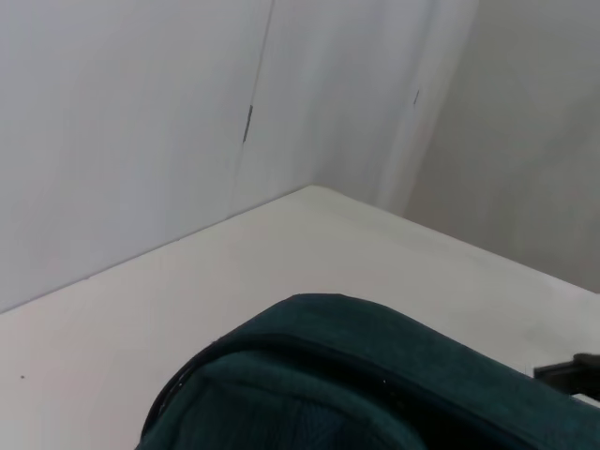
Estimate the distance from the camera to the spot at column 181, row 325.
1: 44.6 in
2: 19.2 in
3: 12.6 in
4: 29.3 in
2
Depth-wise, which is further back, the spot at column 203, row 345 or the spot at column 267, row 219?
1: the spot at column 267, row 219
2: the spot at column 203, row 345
1
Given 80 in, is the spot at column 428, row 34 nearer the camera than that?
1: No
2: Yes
2
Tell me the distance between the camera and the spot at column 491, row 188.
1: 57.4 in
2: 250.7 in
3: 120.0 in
1
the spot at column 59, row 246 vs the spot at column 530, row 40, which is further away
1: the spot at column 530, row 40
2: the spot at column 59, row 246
1
